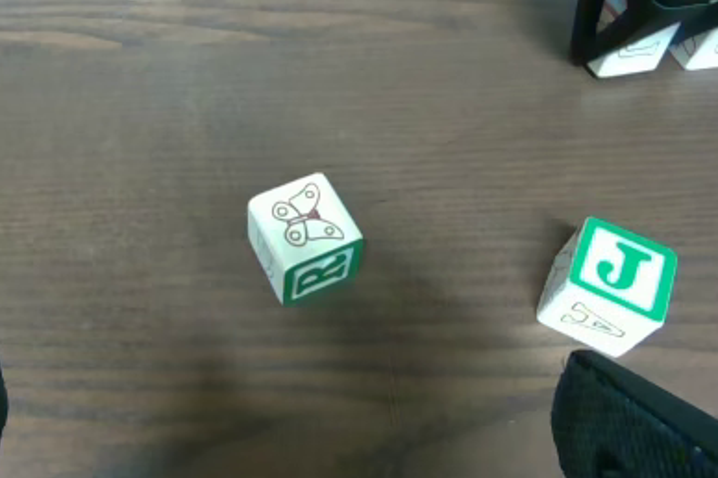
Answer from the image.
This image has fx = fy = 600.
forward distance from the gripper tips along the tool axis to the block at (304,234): 3.9 inches.
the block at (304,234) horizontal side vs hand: Right.
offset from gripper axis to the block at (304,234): Right: 0.4 inches, down: 1.4 inches.
